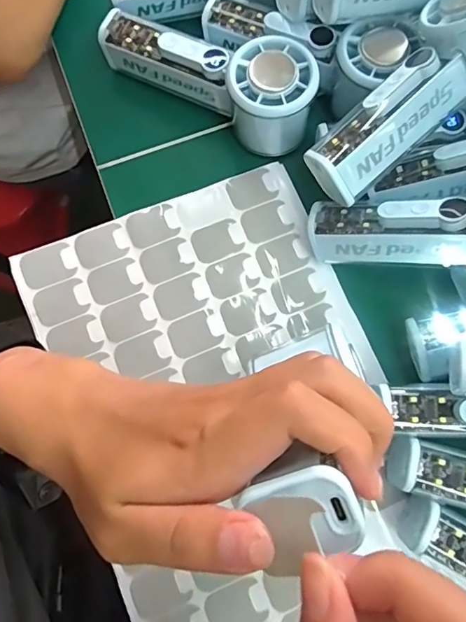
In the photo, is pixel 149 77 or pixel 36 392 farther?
pixel 149 77

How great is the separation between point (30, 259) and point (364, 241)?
22.0cm

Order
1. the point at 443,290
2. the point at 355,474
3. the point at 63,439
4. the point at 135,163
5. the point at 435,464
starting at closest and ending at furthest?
1. the point at 355,474
2. the point at 63,439
3. the point at 435,464
4. the point at 443,290
5. the point at 135,163

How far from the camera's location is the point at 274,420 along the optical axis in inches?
6.32

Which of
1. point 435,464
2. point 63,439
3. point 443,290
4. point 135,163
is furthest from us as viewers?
point 135,163

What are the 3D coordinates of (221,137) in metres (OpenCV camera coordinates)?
(-0.009, -0.131, 0.350)

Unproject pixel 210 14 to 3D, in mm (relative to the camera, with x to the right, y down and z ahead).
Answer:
(-16, -208, 319)

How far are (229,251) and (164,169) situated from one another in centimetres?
8.7

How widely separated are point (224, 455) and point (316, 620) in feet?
0.170

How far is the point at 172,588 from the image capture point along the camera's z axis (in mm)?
300

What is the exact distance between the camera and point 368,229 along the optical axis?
0.284 meters

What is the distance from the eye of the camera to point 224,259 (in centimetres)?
32.7

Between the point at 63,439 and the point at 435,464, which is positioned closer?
the point at 63,439

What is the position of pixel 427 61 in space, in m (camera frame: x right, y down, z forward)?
(0.110, -0.142, 0.257)

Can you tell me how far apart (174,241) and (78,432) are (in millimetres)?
158

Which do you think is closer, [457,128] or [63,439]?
[63,439]

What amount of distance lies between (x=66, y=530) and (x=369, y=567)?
0.273 m

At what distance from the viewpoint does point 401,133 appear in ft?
0.881

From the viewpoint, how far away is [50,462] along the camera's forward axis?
212 millimetres

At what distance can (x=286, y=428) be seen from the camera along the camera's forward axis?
15.9 centimetres

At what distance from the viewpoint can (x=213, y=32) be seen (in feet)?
1.055

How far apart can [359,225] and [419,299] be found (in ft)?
0.235

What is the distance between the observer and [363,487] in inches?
6.27
